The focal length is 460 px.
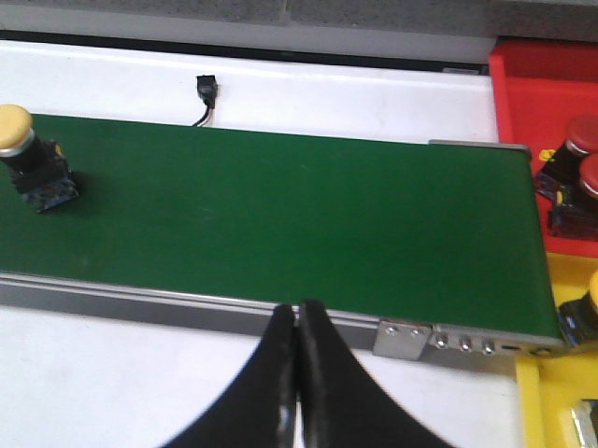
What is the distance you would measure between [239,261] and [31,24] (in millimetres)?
463

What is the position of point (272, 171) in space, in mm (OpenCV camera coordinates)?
(-23, -34, 358)

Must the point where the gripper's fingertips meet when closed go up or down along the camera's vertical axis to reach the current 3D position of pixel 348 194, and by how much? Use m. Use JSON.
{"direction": "up", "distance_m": 0.047}

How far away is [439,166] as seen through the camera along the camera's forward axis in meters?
0.353

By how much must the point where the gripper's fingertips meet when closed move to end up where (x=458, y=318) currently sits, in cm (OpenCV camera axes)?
(9.7, 3.4, 17.0)

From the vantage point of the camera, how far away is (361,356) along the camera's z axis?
34.8cm

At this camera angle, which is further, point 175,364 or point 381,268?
point 175,364

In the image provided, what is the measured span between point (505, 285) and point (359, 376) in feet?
0.825

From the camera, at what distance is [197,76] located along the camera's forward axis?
50.4cm

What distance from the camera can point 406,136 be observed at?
462mm

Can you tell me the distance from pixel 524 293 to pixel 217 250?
8.09 inches

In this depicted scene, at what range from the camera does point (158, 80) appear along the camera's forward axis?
523mm

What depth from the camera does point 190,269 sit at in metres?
0.316

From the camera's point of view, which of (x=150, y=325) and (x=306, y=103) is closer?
(x=150, y=325)

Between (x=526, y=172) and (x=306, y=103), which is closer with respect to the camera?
(x=526, y=172)

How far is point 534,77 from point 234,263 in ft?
1.273

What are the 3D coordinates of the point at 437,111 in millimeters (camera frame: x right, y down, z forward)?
(141, -107, 480)

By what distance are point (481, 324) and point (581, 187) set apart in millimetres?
144

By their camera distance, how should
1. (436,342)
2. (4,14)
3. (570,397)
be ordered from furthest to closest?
(4,14) → (570,397) → (436,342)

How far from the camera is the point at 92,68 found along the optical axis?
537 mm

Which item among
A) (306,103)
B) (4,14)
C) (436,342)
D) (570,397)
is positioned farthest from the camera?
(4,14)

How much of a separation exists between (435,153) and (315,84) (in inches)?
7.92

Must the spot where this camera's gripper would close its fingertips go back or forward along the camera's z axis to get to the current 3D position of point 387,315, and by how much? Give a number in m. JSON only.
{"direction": "forward", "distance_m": 0.174}

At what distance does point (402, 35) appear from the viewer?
19.26 inches

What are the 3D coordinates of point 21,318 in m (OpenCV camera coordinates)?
(-0.228, 0.085, 0.376)

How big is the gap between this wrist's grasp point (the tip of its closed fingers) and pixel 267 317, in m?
0.199

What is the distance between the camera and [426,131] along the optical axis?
0.465 m
